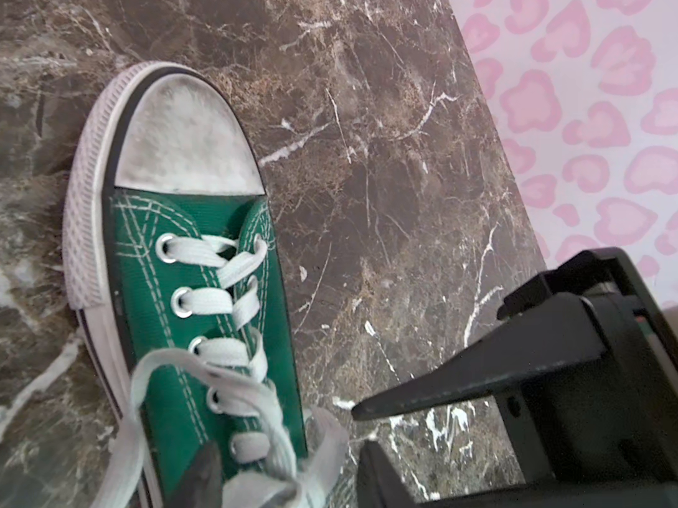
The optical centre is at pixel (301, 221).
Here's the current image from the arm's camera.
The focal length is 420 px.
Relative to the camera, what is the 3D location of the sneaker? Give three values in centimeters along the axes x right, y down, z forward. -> (-3.7, 2.3, 14.2)
